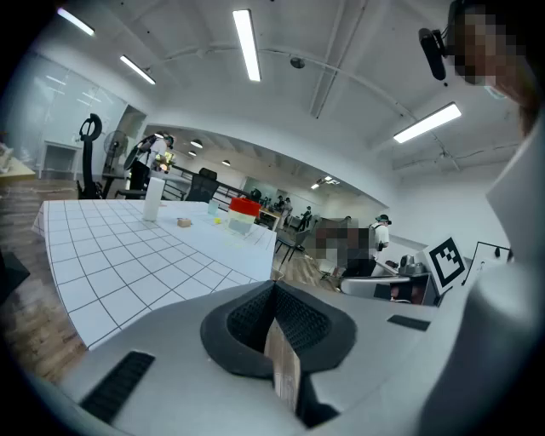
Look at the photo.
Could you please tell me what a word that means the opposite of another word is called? A word that means the opposite of another is called an antonym.
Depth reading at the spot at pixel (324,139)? 2.62 m
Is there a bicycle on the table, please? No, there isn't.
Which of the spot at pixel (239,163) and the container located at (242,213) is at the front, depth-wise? the container located at (242,213)
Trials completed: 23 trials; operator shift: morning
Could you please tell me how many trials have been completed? So far, 23 trials have been completed.
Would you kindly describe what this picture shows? A fisheye view past a grey gripper shows a white table with a grid pattern and a few small items on it, in a bright room with people, chairs and long ceiling lights.
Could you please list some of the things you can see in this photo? Gridded white table, gripper, chairs, ceiling lights, people, black-and-white marker
